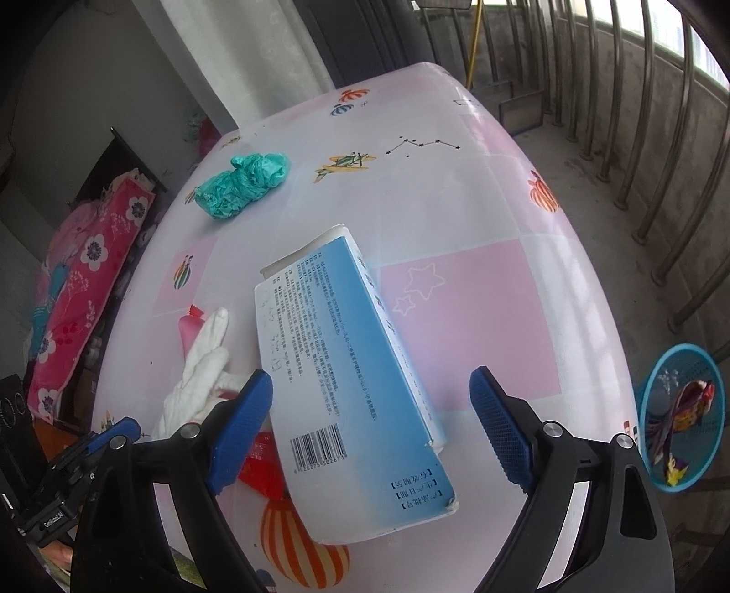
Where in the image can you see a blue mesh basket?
(657, 379)

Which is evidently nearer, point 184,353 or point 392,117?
point 184,353

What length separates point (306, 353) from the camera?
125mm

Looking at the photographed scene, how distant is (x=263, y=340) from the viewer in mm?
140

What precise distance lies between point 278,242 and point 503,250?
0.18m

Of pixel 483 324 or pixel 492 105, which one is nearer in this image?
pixel 483 324

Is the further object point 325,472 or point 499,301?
point 499,301

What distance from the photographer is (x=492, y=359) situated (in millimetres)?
125

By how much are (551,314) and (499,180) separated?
0.11m

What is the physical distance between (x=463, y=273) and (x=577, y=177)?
0.93 metres

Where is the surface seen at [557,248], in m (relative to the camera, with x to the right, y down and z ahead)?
(0.111, -0.030, 0.140)

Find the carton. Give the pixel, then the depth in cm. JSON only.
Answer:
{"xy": [347, 365], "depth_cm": 11.4}

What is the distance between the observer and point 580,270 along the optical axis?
0.13 meters

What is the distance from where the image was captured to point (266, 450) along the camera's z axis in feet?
0.44

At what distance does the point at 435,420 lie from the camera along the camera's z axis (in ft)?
0.36

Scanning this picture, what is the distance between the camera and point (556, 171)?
0.74m

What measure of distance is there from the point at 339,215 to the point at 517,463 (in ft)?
0.67

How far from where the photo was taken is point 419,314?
0.15 metres

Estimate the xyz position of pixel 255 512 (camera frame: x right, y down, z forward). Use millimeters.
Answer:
(-69, 125, 117)
